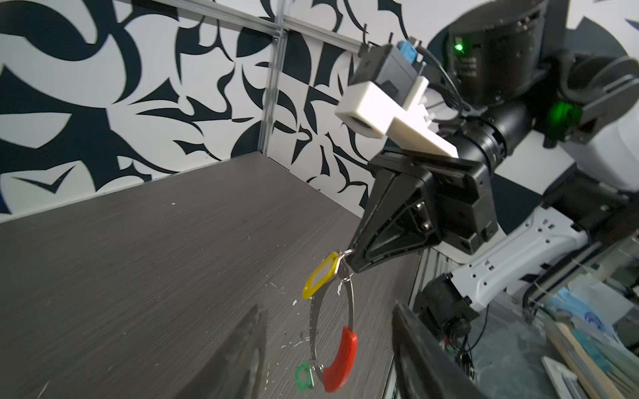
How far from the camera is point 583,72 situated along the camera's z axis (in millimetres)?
174

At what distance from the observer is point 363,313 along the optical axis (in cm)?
48.1

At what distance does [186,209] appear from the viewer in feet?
1.86

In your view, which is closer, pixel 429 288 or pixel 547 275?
pixel 429 288

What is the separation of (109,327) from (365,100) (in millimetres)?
478

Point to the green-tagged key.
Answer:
(303, 375)

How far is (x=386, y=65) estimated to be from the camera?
0.13 metres

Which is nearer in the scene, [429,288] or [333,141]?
[429,288]

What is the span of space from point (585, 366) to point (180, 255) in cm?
88.1

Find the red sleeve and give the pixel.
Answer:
(341, 359)

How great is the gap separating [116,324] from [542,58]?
0.59 meters

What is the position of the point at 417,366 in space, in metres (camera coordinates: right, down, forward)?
(0.026, 0.048, 0.065)

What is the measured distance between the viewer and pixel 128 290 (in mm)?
385

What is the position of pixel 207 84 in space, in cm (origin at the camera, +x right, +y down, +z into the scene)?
(-35.5, -29.5, 65.9)

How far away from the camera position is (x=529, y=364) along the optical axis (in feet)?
1.62

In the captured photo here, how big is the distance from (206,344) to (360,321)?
286 millimetres

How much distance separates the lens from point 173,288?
0.41m

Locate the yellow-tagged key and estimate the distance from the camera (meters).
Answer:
[319, 276], 0.178 meters

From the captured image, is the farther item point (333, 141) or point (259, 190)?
point (333, 141)

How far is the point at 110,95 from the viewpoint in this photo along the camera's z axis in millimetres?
489

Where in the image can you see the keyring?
(348, 304)
